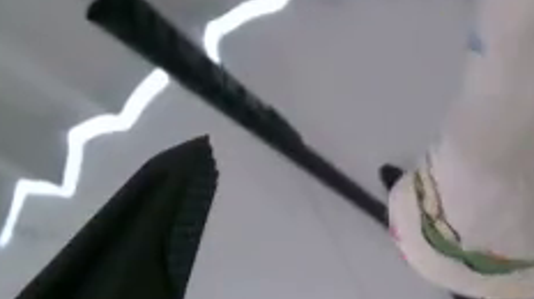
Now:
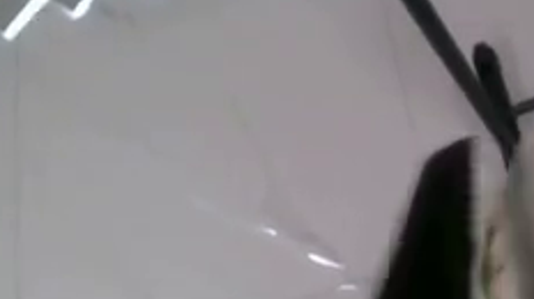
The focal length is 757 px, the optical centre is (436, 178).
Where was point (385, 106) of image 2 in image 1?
[313, 245]
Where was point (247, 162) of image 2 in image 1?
out of view
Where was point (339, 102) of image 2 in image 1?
[270, 253]
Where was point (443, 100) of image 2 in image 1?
[365, 223]
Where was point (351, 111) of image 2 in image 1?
[283, 259]
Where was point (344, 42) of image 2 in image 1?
[260, 196]
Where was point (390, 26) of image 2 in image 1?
[298, 169]
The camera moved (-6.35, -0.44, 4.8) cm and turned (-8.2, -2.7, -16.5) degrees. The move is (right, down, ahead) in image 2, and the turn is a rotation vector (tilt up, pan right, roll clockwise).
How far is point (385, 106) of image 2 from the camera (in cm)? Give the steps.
Same point in image 1: (313, 245)
Lens distortion: small
Corrected for the turn = (313, 245) rotated by (8.2, 2.7, 16.5) degrees = (350, 105)
Parallax in x = 350 - 385 = -35 px
Pixels from centre = 350 - 436 = -86 px
Depth = (focal length · move right - pixels from centre · move ahead) / parallax = (757 · (-6.35) - (-86) · 4.8) / (-35) = (-4806.95 - (-412.8)) / (-35) = -4394.15 / (-35) = 125.5 cm
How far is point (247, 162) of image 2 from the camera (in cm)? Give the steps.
Same point in image 1: out of view, so can't triangulate
Depth ≈ 129.6 cm
